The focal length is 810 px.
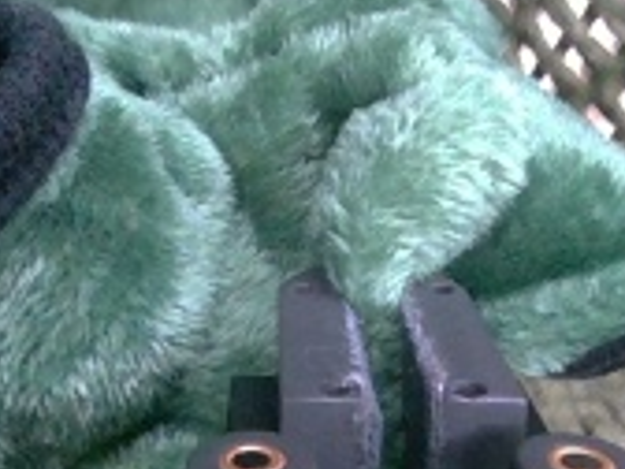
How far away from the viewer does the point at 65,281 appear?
10.5cm

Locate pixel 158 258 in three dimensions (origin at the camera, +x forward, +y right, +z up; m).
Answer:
(0.111, -0.021, -0.003)

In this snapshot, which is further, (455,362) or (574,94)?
(574,94)

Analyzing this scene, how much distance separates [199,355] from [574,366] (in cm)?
5.3

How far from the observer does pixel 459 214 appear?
0.103 metres

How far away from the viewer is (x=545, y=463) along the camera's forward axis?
72mm

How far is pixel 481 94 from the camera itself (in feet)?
0.359

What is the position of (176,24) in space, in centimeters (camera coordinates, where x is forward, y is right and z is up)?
(17.8, -3.0, 4.5)

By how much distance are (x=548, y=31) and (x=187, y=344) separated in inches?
3.93

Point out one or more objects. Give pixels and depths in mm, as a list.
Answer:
- green fabric [388, 292]: 102 mm

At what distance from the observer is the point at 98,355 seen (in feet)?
0.337

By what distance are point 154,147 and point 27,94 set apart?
0.075 ft

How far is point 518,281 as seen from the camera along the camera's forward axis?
0.117m

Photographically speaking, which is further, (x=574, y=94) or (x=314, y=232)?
(x=574, y=94)

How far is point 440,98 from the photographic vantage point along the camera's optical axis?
4.29 inches

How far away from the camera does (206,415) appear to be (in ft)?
0.362

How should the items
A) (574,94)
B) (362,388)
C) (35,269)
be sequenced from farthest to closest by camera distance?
(574,94) → (35,269) → (362,388)

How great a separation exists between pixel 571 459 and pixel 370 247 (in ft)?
0.129
